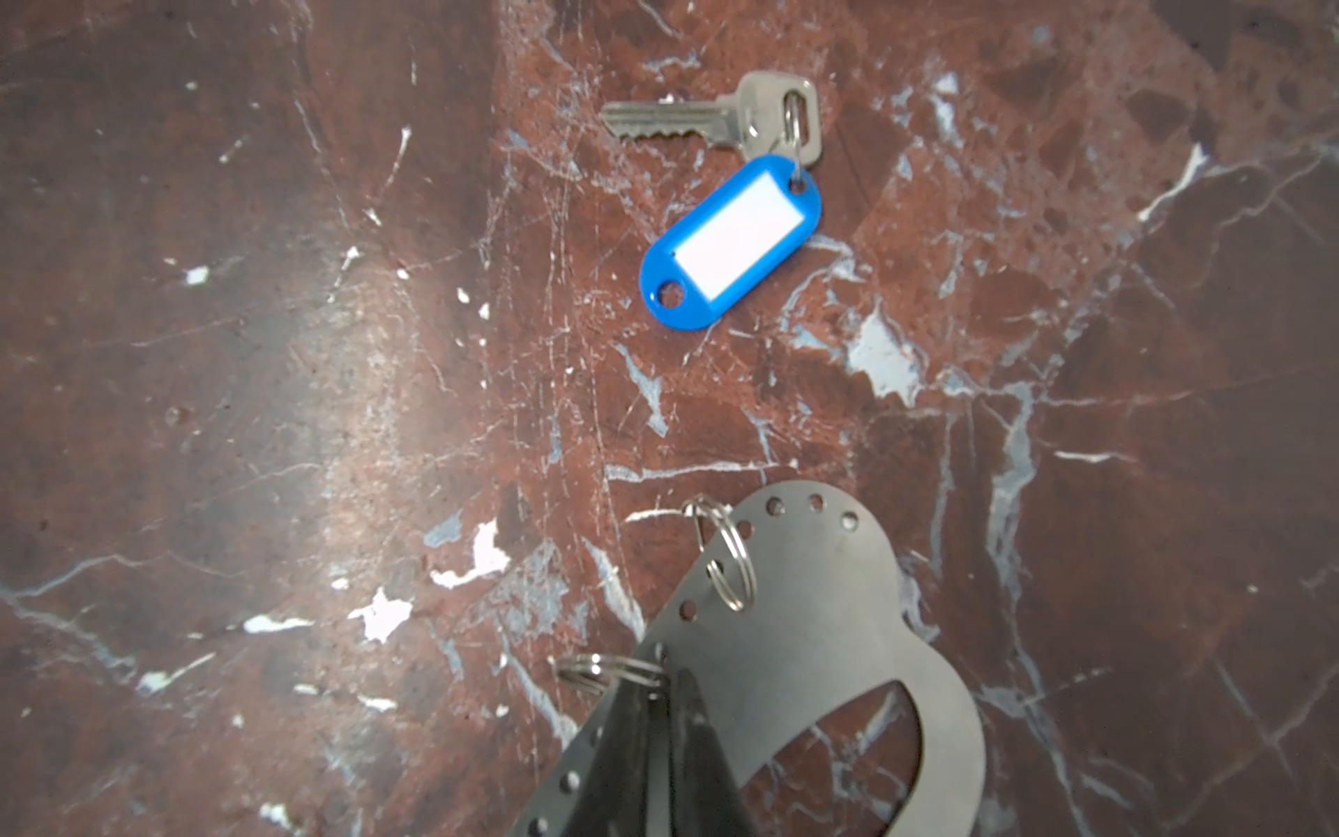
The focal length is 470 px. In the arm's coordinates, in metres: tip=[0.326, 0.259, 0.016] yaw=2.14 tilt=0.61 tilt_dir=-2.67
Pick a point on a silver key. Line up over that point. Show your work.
Silver key: pixel (741, 120)
Going straight down, the gripper lands at: (644, 676)
Offset right in the image ≈ 0.024 m
Offset up in the image ≈ 0.121 m
Image right, in the arm's axes = (cos(yaw), sin(yaw)) = (cos(2.14), sin(2.14)) = (-0.539, 0.842)
Image up, in the arm's axes = (-sin(yaw), cos(yaw)) = (-0.842, -0.539)
Move = offset right · image right + offset up · image up = 0.024 · (-0.539, 0.842) + 0.121 · (-0.842, -0.539) = (-0.115, -0.045) m
Goal = tip + move = (0.326, 0.259) + (-0.115, -0.045) = (0.211, 0.214) m
Length of the move = √((-0.115)² + (-0.045)²) = 0.123 m
Lined up before the move (within 0.02 m)? 0.123 ≥ 0.02, so no
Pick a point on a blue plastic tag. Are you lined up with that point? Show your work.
Blue plastic tag: pixel (755, 219)
Going straight down, the gripper lands at: (644, 676)
Offset right in the image ≈ 0.026 m
Offset up in the image ≈ 0.096 m
Image right, in the arm's axes = (cos(yaw), sin(yaw)) = (cos(2.14), sin(2.14)) = (-0.539, 0.842)
Image up, in the arm's axes = (-sin(yaw), cos(yaw)) = (-0.842, -0.539)
Move = offset right · image right + offset up · image up = 0.026 · (-0.539, 0.842) + 0.096 · (-0.842, -0.539) = (-0.095, -0.030) m
Goal = tip + move = (0.326, 0.259) + (-0.095, -0.030) = (0.231, 0.229) m
Length of the move = √((-0.095)² + (-0.030)²) = 0.100 m
Lined up (within 0.02 m)? 0.100 ≥ 0.02, so no
